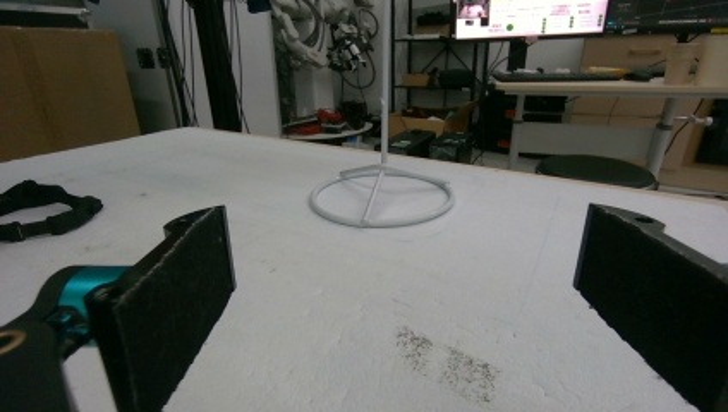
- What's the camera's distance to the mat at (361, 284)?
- Maybe 0.23m.
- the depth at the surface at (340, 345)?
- 0.18m from the camera.
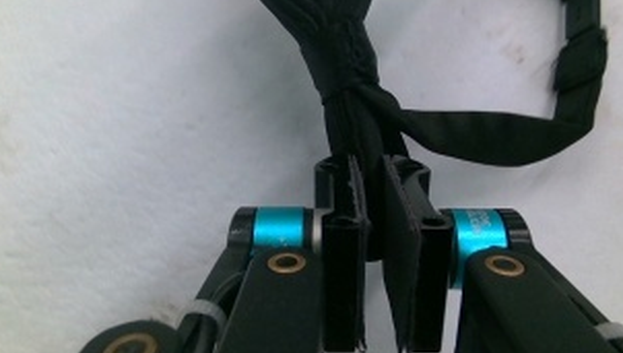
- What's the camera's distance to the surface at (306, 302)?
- Maybe 0.06m.
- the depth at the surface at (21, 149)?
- 0.13m from the camera.
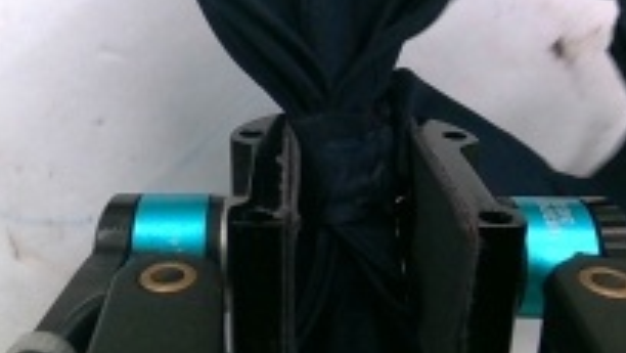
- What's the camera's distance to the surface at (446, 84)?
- Maybe 0.14m.
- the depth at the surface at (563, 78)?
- 0.15m from the camera.
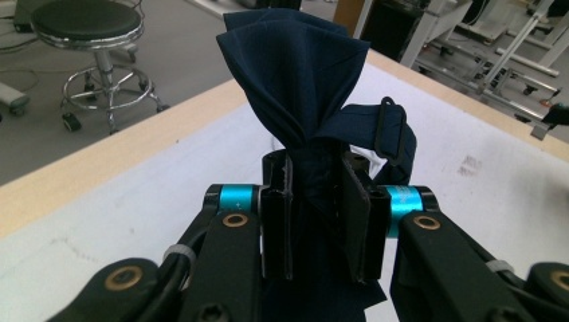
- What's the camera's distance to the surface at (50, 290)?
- Maybe 0.21m.
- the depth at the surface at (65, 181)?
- 0.30m from the camera.
